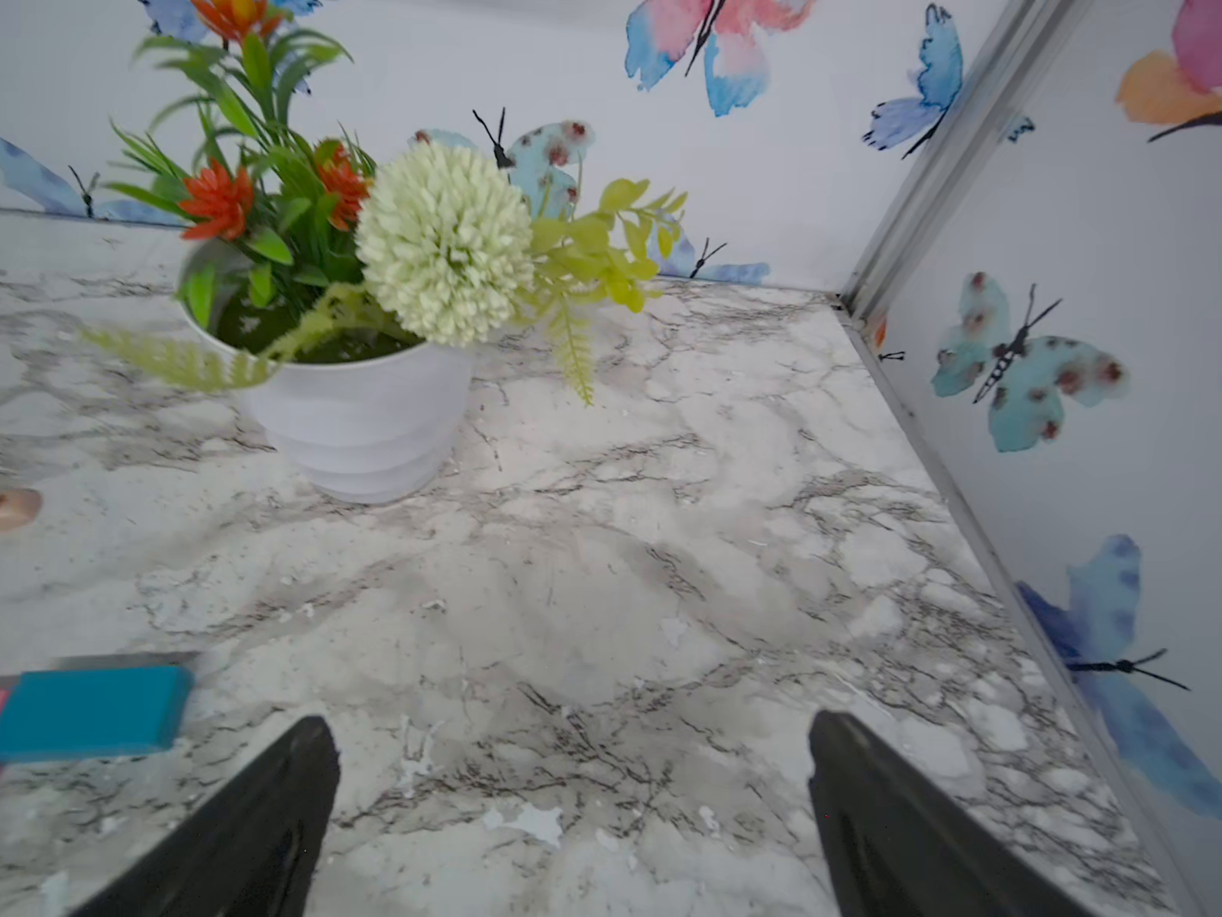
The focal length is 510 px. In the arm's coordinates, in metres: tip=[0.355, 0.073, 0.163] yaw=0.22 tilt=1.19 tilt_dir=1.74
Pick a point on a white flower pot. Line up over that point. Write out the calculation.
White flower pot: pixel (362, 422)
Where the gripper would land: (513, 854)
Offset right in the image ≈ -0.081 m
Offset up in the image ≈ 0.133 m
Image right, in the arm's axes = (cos(yaw), sin(yaw)) = (cos(0.22), sin(0.22)) = (0.976, 0.218)
Image up, in the arm's axes = (-sin(yaw), cos(yaw)) = (-0.218, 0.976)
Move = offset right × image right + offset up × image up = -0.081 × (0.976, 0.218) + 0.133 × (-0.218, 0.976) = (-0.108, 0.112) m
Goal = tip + move = (0.355, 0.073) + (-0.108, 0.112) = (0.247, 0.185) m
Length of the move = √((-0.108)² + 0.112²) = 0.156 m
Lined up to begin with (within 0.02 m)? 0.156 ≥ 0.02, so no
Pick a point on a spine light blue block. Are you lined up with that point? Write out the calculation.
Spine light blue block: pixel (102, 711)
Where the gripper would land: (513, 854)
Offset right in the image ≈ -0.168 m
Offset up in the image ≈ 0.038 m
Image right, in the arm's axes = (cos(yaw), sin(yaw)) = (cos(0.22), sin(0.22)) = (0.976, 0.218)
Image up, in the arm's axes = (-sin(yaw), cos(yaw)) = (-0.218, 0.976)
Move = offset right × image right + offset up × image up = -0.168 × (0.976, 0.218) + 0.038 × (-0.218, 0.976) = (-0.172, 0.000) m
Goal = tip + move = (0.355, 0.073) + (-0.172, 0.000) = (0.183, 0.073) m
Length of the move = √((-0.172)² + 0.000²) = 0.172 m
Lined up (within 0.02 m)? 0.172 ≥ 0.02, so no
